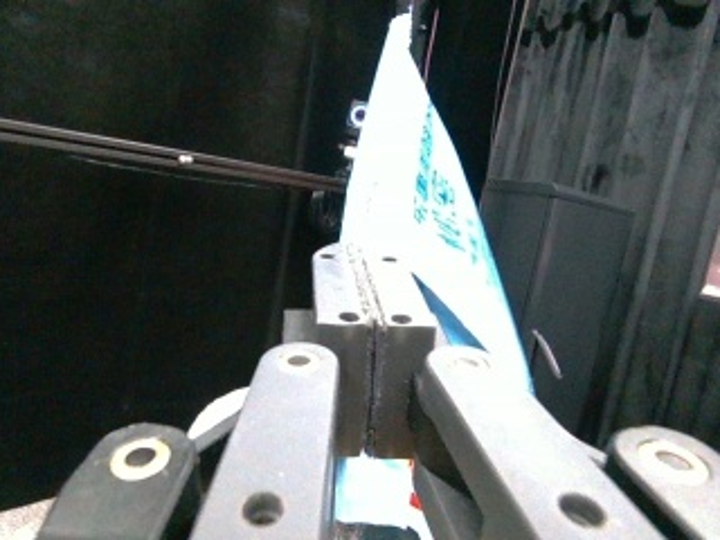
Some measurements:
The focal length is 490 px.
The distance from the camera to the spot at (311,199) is 1406 millimeters.
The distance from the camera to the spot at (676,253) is 1794 millimeters.
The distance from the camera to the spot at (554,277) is 1536 millimeters.
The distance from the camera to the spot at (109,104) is 974 millimeters.
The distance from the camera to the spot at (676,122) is 1792 millimeters.
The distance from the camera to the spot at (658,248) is 1830 millimeters.
